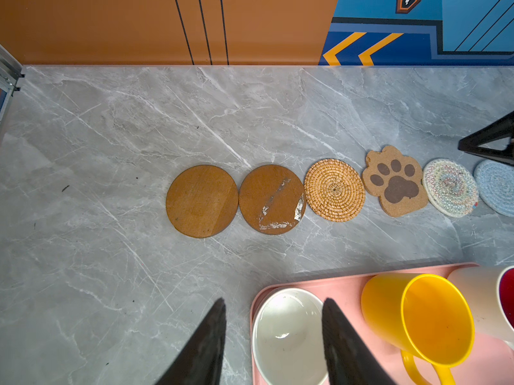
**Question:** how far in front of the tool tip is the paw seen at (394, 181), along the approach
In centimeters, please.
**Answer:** Around 28.4 centimeters to go.

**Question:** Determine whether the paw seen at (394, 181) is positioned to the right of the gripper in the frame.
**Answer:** yep

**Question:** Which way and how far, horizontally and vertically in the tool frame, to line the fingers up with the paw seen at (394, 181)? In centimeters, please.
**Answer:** The in-plane displacement from the gripper axis to the paw seen at (394, 181) amounts to 21.7 centimeters to the right and 7.4 centimeters down.

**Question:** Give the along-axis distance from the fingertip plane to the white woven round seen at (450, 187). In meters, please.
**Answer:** 0.286 meters forward.

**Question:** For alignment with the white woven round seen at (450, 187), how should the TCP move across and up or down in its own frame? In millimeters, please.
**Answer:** To center the white woven round seen at (450, 187) on the tool axis, the gripper moves 322 millimeters to the right and 86 millimeters down.

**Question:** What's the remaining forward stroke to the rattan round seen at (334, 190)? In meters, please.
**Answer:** Estimated 0.266 meters.

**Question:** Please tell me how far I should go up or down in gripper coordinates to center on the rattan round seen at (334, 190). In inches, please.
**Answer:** The up/down move of the end effector in its own frame that lines it up with the rattan round seen at (334, 190) is 3.1 inches down.

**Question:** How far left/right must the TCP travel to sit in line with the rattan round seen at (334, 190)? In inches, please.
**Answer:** For the rattan round seen at (334, 190): 4.1 inches to the right.

